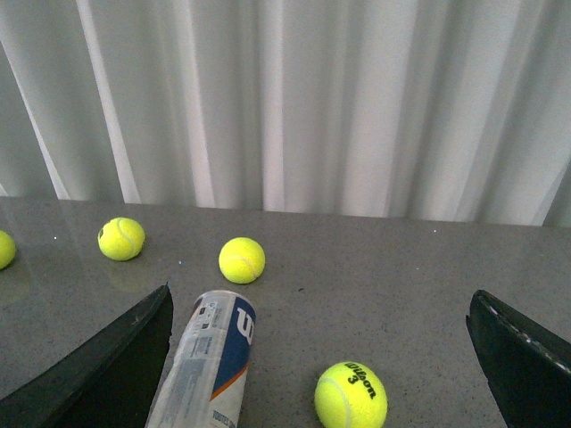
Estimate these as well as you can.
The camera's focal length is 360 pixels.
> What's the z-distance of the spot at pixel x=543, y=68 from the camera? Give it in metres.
0.576 metres.
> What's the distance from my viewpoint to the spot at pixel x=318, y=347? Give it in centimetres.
43.4 centimetres.
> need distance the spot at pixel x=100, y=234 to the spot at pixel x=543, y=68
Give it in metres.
0.760 metres.
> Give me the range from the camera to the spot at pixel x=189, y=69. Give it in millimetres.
594 millimetres.
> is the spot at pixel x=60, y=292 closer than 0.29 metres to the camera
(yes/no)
No.
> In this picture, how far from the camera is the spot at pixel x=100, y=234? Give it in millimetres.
549 millimetres.
